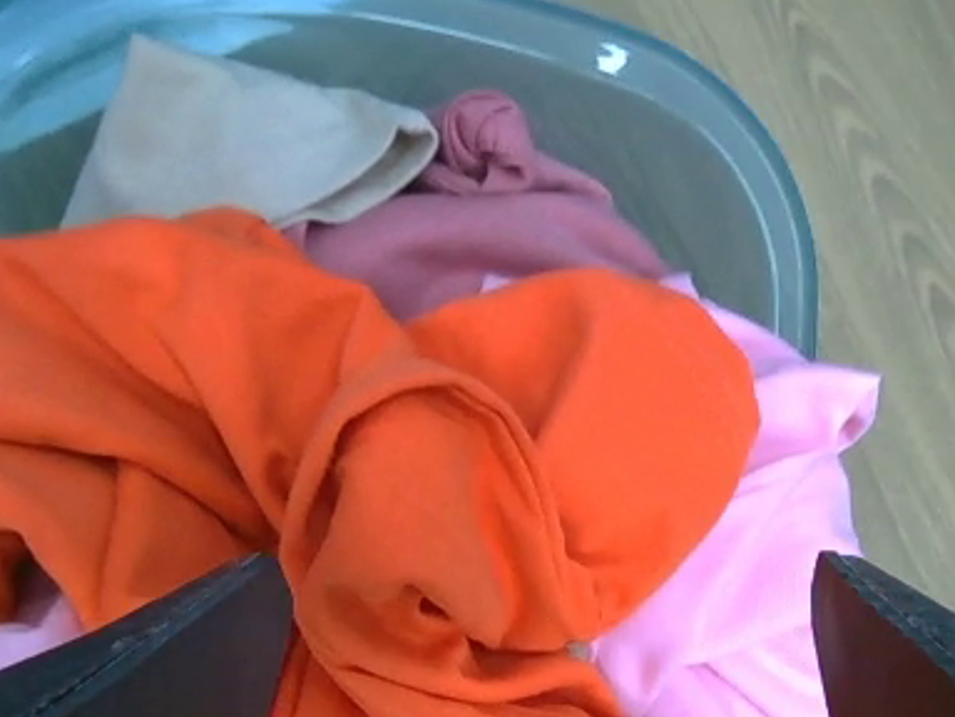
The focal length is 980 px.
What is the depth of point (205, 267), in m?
0.220
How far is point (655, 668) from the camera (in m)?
0.245
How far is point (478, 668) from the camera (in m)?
0.206
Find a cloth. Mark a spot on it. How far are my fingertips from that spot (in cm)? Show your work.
Where the fingertips would meet: at (548, 578), depth ≈ 14.9 cm
Cloth: at (200, 133), depth ≈ 26.7 cm
Forward = object depth - fingertip depth = 26.7 - 14.9 = 11.8 cm
Right of the fingertips ≈ -10.1 cm
Down from the fingertips ≈ -11.0 cm
Distance = sqrt(forward^2 + right^2 + down^2) = sqrt(11.8^2 + (-10.1)^2 + (-11.0)^2) = 19.0 cm
